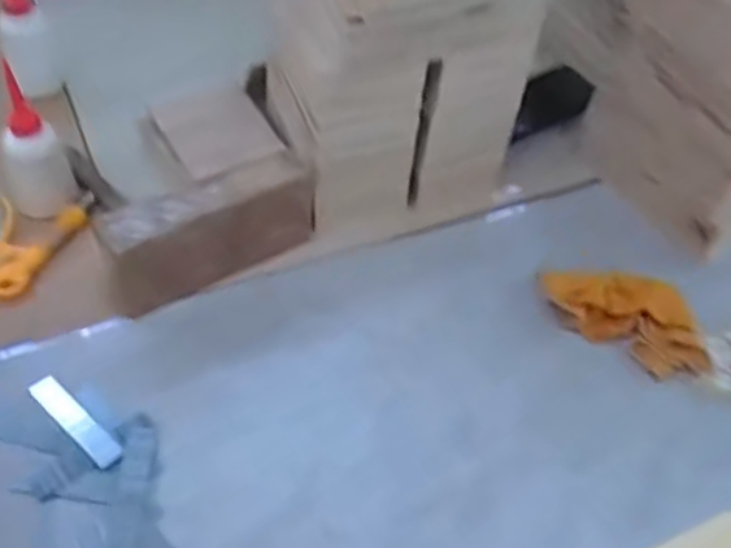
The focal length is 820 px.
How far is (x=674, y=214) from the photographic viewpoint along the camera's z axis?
34.18 inches

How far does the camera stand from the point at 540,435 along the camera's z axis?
70.3 centimetres

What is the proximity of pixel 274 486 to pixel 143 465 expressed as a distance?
0.366ft

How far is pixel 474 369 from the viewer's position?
0.750 meters

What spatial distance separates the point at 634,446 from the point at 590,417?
1.68 inches

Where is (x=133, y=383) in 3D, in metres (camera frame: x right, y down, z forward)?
(-0.207, 0.098, 0.719)

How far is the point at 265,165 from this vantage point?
0.768m

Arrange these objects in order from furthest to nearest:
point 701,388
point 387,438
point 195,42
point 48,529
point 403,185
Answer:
point 195,42, point 403,185, point 701,388, point 387,438, point 48,529

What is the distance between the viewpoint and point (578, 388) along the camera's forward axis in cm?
74.1

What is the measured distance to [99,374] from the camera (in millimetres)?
727

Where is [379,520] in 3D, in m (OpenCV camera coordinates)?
(0.011, 0.197, 0.647)

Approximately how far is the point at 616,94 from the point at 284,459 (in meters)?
0.538

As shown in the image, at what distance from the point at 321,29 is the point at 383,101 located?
95 millimetres

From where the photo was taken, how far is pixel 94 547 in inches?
24.49

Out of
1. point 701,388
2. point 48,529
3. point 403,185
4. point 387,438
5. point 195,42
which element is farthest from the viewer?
point 195,42

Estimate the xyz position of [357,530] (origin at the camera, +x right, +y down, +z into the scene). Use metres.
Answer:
(-0.006, 0.204, 0.642)

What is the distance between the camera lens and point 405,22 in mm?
712

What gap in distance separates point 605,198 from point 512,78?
19.7 centimetres

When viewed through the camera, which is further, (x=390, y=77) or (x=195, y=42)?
(x=195, y=42)

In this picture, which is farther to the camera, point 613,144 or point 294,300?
point 613,144

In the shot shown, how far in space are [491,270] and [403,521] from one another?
290 millimetres

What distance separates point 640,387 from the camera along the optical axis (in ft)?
2.473

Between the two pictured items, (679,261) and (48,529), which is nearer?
(48,529)
